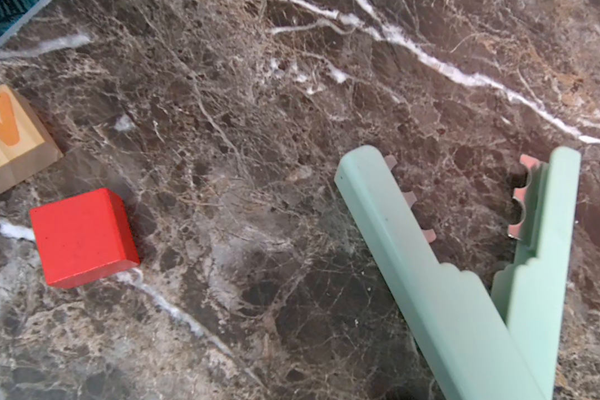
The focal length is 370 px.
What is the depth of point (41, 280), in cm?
15.6
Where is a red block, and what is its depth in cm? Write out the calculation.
Location: (85, 246)
Edge pixels: (71, 197), (95, 279)
Span in pixels = sqrt((95 - 71)**2 + (279 - 197)**2) = 85 px
Real span ~ 3.2 cm
Depth = focal length * real span / span in pixels = 370 * 3.2 / 85 = 13.9 cm
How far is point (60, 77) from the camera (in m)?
0.173
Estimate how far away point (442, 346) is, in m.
0.152
